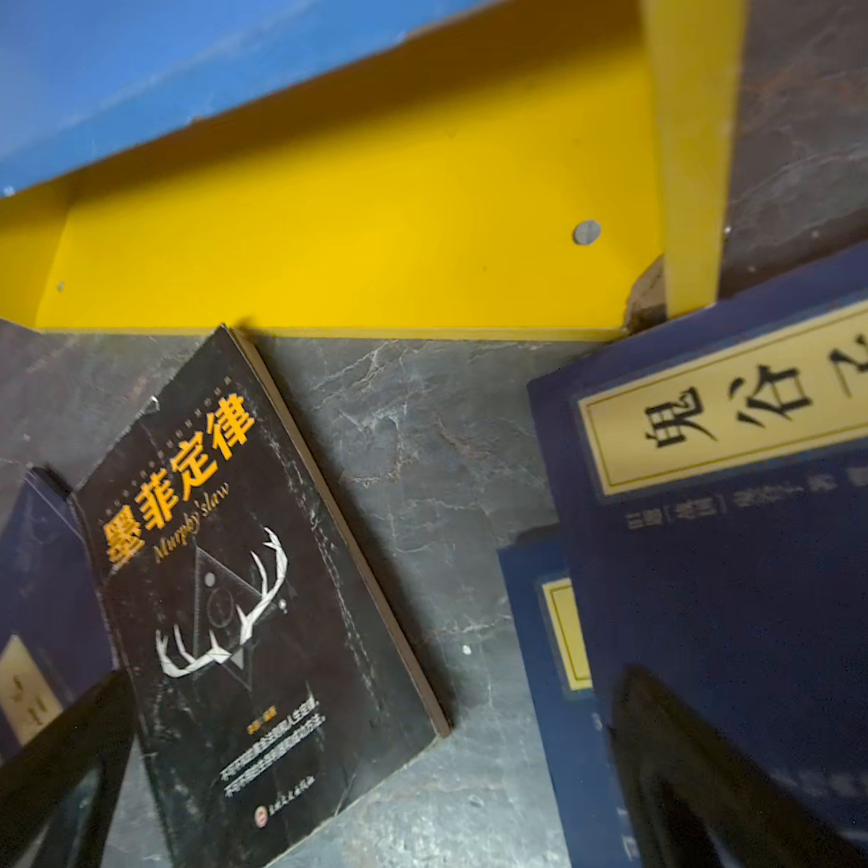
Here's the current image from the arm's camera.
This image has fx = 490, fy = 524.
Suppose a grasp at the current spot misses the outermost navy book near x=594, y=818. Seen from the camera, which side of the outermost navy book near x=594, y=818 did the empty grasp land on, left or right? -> left
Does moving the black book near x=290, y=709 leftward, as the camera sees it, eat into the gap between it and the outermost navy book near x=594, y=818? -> no
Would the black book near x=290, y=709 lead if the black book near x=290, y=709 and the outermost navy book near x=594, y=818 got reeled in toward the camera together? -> no
